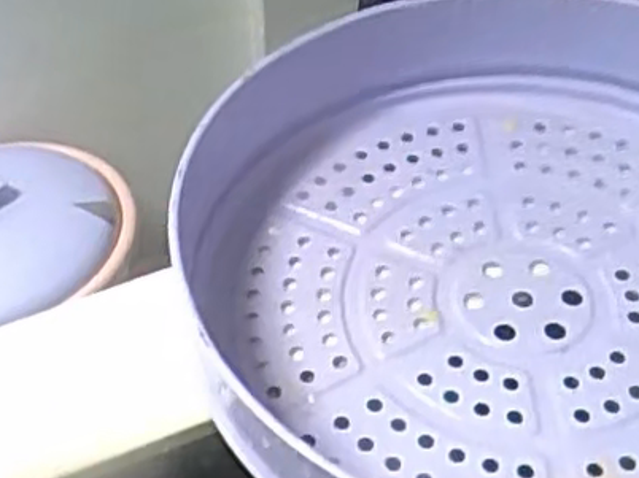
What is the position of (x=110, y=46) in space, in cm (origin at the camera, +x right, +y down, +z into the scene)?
(-23.1, -21.2, 109.5)

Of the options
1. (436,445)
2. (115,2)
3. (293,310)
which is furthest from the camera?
(115,2)

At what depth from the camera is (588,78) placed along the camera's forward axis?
566 mm

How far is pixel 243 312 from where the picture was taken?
0.48 metres

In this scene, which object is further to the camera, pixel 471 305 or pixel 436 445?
pixel 471 305

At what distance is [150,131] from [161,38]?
0.14m

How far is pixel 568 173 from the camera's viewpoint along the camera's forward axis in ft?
1.78

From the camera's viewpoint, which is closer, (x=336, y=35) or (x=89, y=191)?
(x=336, y=35)

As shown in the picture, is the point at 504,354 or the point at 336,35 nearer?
the point at 504,354

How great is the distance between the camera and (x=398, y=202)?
528 mm

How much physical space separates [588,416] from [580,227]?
0.12 m

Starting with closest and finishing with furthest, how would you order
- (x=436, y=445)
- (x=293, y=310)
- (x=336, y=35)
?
1. (x=436, y=445)
2. (x=293, y=310)
3. (x=336, y=35)

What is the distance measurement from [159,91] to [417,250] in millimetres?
703

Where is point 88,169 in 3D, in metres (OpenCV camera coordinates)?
(-0.277, -0.084, 1.182)

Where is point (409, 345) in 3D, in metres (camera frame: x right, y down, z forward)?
(0.041, 0.049, 0.462)

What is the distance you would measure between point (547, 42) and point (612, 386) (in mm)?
207

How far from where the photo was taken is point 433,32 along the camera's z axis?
1.809ft

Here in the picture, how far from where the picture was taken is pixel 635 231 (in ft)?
1.69

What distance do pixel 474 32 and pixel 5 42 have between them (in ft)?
2.39

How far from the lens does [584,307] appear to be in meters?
0.48

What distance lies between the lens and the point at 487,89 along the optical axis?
0.58m

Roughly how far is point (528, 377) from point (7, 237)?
0.82 meters

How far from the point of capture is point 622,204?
20.82 inches
